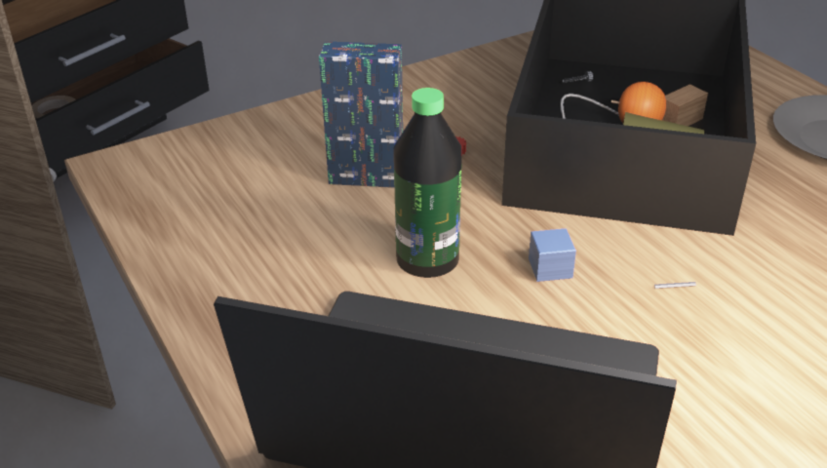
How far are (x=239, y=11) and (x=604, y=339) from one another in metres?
2.596

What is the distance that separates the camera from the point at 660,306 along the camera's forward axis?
3.223 feet

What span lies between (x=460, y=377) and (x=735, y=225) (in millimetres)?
522

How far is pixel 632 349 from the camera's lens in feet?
3.007

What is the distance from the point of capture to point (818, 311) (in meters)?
0.974

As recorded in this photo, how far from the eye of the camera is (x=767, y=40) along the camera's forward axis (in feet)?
10.000

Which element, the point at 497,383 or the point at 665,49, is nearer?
the point at 497,383

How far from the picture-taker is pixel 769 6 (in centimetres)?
324.9

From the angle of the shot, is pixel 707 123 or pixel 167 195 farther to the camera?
pixel 707 123

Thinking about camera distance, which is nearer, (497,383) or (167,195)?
(497,383)

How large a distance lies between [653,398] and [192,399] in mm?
445

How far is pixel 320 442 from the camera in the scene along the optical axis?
78.5cm

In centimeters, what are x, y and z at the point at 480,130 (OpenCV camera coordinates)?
(8.7, -13.5, 125.8)

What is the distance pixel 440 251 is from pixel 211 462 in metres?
0.919

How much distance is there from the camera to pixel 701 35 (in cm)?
133.3

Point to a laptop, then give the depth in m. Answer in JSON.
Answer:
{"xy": [441, 388], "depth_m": 0.685}

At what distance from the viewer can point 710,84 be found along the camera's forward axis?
134.3cm

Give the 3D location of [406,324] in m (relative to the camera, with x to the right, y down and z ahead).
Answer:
(-0.007, 0.088, 0.948)
